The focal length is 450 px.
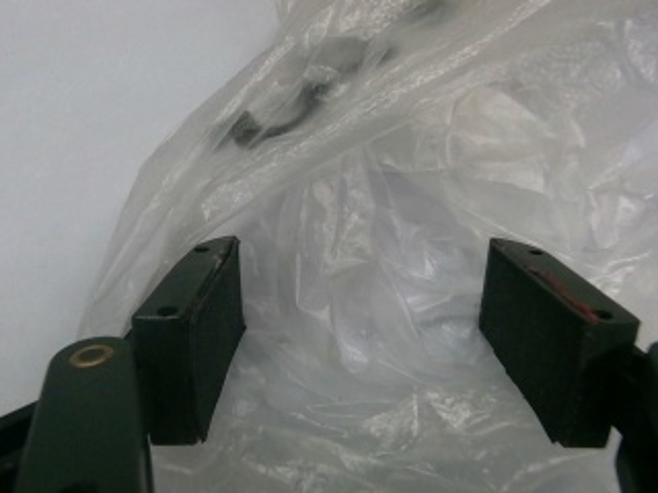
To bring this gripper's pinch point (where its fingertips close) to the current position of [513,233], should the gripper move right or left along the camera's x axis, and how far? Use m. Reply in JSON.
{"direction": "right", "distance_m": 0.034}

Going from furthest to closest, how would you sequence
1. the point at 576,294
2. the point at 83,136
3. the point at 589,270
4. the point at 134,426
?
the point at 83,136 → the point at 589,270 → the point at 576,294 → the point at 134,426

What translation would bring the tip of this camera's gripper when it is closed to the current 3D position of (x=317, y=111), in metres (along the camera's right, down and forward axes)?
(-0.011, -0.043, 0.004)

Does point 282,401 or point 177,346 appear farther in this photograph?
point 282,401

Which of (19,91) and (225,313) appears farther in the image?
(19,91)

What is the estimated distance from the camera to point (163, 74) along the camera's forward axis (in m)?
0.13

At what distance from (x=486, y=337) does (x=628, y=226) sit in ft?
0.15

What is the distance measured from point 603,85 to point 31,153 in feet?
0.53

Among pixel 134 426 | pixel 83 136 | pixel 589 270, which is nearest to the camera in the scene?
pixel 134 426

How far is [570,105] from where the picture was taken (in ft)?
0.40

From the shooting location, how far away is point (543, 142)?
0.11m

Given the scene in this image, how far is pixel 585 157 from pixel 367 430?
8.6 centimetres

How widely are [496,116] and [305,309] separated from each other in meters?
0.07

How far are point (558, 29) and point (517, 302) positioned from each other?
98 mm

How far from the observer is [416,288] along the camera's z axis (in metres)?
0.10

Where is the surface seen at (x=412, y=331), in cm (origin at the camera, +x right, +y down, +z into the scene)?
(1.7, 1.8, 9.4)

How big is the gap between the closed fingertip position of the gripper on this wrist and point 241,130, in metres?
0.05

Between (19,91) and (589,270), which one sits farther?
(19,91)

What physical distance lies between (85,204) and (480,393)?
0.11 meters

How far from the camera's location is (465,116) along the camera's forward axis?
11.4 centimetres

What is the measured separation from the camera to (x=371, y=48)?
0.13m

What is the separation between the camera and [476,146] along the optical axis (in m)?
0.11

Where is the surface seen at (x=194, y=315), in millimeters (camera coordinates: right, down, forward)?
(-20, 10, 65)

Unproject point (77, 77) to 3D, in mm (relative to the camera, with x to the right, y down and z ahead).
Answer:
(-75, -50, 131)

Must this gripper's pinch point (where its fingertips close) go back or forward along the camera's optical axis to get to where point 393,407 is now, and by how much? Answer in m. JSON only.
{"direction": "back", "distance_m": 0.026}

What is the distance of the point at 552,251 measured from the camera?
0.331ft

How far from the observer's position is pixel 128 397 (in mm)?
53
